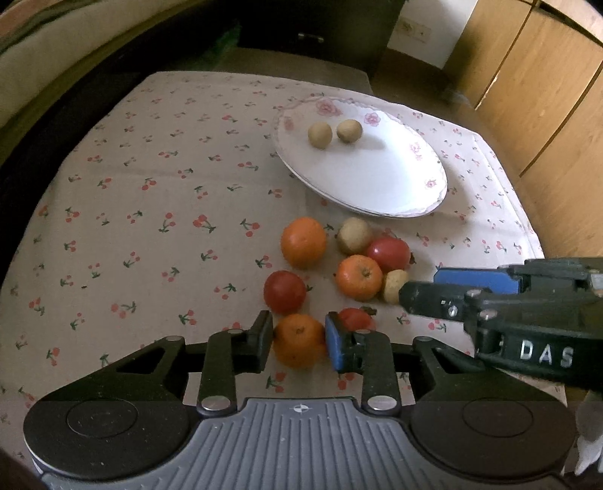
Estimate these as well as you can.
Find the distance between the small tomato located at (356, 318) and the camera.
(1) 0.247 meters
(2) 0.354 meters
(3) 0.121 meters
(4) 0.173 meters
4
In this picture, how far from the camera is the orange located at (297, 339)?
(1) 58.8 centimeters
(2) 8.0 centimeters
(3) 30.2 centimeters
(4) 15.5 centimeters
4
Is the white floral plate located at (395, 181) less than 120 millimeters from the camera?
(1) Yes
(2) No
2
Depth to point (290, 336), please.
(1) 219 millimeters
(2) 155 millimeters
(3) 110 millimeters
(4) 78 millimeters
2
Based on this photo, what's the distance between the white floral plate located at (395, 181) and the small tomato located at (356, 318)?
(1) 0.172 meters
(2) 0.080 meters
1
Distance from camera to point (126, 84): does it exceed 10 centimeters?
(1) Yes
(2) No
1
